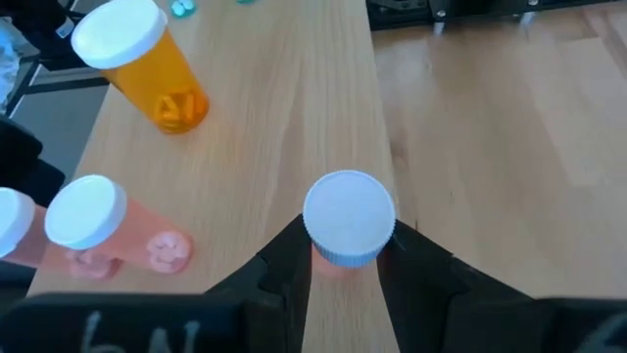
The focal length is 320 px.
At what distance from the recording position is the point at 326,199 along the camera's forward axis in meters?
0.088

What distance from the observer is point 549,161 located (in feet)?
1.004

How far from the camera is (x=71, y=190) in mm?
113

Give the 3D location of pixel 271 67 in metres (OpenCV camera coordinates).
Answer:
(-0.027, -0.072, 0.215)

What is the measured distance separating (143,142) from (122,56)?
6.5cm

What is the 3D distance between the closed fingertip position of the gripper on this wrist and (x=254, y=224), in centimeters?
6.7

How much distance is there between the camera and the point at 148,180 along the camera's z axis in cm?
18.5

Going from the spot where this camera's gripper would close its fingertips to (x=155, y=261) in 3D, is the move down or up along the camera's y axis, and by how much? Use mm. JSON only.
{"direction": "down", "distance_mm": 20}

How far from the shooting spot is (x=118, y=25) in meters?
0.154

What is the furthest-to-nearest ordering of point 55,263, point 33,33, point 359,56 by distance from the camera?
1. point 33,33
2. point 359,56
3. point 55,263

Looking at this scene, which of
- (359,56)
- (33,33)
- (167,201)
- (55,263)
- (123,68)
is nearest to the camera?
(55,263)

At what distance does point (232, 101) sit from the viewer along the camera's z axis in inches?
8.09

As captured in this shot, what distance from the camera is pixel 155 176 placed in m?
0.186

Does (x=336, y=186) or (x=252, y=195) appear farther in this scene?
(x=252, y=195)

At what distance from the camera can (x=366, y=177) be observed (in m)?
0.089

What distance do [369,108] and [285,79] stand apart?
0.197 ft

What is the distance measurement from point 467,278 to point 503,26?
449 mm

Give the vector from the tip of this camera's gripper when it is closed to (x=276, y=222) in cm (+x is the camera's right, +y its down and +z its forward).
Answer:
(-2.9, 0.5, 5.1)

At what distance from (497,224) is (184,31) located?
12.30 inches

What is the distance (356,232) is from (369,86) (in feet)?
0.435

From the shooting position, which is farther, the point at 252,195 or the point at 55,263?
the point at 252,195

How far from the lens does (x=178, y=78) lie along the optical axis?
17.8cm

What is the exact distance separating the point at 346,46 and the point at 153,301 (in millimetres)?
209

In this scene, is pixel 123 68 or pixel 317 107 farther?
pixel 317 107

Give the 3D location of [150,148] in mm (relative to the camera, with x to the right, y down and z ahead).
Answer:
(-101, -16, 197)

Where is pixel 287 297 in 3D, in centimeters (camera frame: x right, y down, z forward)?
(-0.5, 2.4, 6.3)

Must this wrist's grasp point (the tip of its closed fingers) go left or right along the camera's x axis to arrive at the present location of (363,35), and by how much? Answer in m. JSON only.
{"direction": "right", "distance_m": 0.024}
